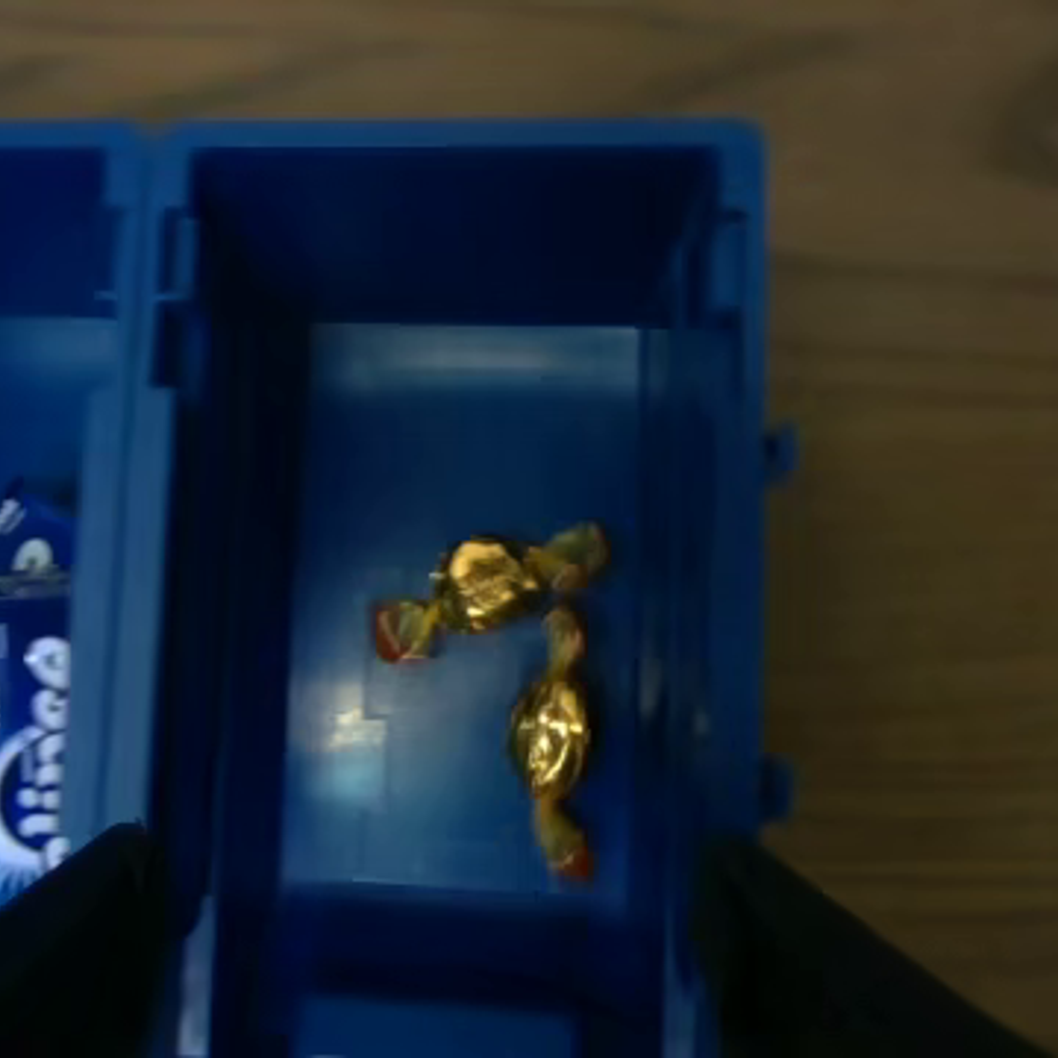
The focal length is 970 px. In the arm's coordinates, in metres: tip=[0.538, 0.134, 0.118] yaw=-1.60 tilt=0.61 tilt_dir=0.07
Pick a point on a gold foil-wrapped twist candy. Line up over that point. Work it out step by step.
Gold foil-wrapped twist candy: at (495, 577)
Where the gripper would land: (479, 730)
Offset right in the picture ≈ 0.003 m
Offset up in the picture ≈ 0.035 m
Picture right, in the arm's axes = (cos(yaw), sin(yaw)) = (cos(-1.60), sin(-1.60)) = (-0.029, -1.000)
Picture up, in the arm's axes = (-sin(yaw), cos(yaw)) = (1.000, -0.029)
Move = offset right · picture right + offset up · picture up = 0.003 · (-0.029, -1.000) + 0.035 · (1.000, -0.029) = (0.035, -0.004) m
Target = tip + move = (0.538, 0.134) + (0.035, -0.004) = (0.573, 0.130) m
Distance to move = √(0.035² + (-0.004)²) = 0.035 m
Lined up before the move (within 0.02 m)? 0.035 ≥ 0.02, so no
